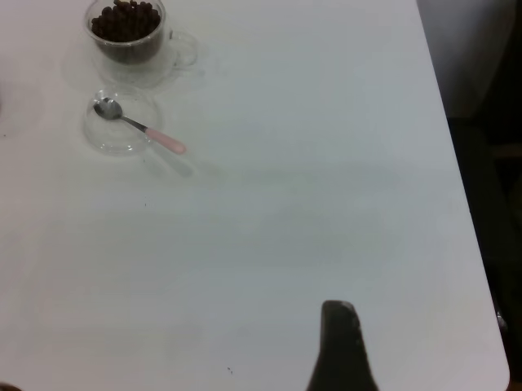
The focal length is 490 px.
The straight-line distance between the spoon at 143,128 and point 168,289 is 18.6 cm.
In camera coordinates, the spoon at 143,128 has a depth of 54.8 cm.
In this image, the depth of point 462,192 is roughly 53.2 cm.
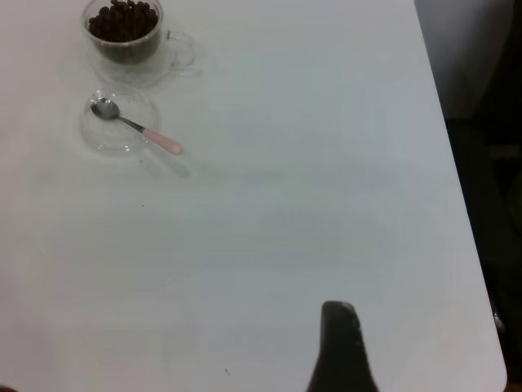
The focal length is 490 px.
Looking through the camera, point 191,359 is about 44.1 cm away.
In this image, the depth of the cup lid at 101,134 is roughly 54.5 cm.
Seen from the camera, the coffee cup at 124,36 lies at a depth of 53.8 cm.
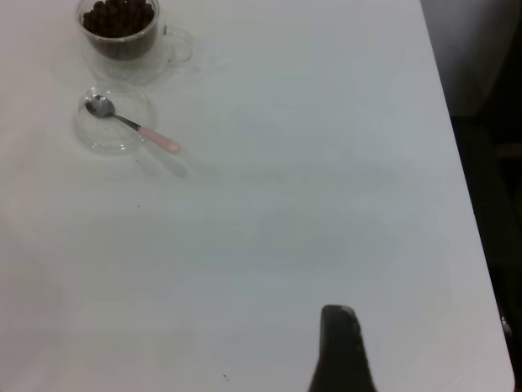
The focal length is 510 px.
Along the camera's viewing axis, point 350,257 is 49.3 cm out.
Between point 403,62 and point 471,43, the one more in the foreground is point 403,62.
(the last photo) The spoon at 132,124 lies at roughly 54.9 cm from the camera.
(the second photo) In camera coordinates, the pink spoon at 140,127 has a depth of 54.8 cm.
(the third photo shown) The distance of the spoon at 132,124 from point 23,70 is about 15.0 cm.
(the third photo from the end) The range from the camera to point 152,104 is 56.8 cm.
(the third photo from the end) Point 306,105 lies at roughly 57.9 cm from the camera.
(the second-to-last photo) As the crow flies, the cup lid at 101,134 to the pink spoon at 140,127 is 4.2 cm.
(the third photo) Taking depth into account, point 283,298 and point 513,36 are 68.9 cm apart.
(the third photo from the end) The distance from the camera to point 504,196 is 91.0 cm.
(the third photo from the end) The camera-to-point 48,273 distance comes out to 47.3 cm.
